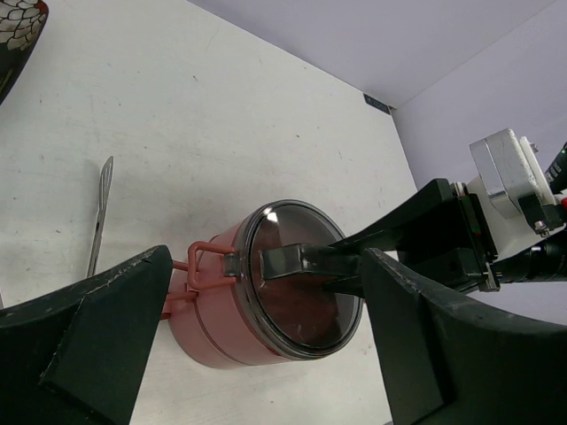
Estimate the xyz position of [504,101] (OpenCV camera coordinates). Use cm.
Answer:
(51.2, -25.7, 77.3)

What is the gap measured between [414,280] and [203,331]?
257 millimetres

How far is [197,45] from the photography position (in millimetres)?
559

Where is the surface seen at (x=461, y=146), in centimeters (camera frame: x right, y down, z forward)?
(44.6, -16.8, 83.4)

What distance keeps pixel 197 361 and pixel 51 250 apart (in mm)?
183

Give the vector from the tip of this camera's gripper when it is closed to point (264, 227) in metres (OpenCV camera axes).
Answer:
(-0.005, -0.007, 0.148)

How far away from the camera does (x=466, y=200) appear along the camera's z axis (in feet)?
0.794

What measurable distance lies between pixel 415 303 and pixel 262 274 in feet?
0.626

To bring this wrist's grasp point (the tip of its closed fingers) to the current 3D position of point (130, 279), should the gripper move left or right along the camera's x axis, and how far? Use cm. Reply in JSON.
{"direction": "left", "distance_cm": 4.2}

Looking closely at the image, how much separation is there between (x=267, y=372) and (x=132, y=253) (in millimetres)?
212

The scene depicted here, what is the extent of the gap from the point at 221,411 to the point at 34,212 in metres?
0.276

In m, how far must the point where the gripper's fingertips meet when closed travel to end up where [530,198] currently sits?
0.147

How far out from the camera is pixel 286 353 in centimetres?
27.2

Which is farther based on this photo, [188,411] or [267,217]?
[188,411]

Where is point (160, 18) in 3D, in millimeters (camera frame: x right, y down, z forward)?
(-179, -305, 531)

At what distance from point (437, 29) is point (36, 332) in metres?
0.889

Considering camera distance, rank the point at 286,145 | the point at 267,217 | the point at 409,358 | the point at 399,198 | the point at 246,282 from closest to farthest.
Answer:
the point at 409,358
the point at 246,282
the point at 267,217
the point at 286,145
the point at 399,198

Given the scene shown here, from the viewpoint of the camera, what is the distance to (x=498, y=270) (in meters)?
0.254

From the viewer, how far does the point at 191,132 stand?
485 mm

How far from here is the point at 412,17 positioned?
703 millimetres

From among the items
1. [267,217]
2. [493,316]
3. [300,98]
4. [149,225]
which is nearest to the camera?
[493,316]

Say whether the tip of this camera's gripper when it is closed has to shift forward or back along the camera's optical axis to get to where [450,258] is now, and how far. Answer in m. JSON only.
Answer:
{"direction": "forward", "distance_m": 0.079}

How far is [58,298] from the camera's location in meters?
0.089

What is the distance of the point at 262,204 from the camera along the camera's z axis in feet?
1.698

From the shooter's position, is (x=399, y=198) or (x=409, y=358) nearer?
(x=409, y=358)

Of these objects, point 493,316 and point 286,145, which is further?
point 286,145

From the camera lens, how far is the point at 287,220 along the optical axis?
0.319m
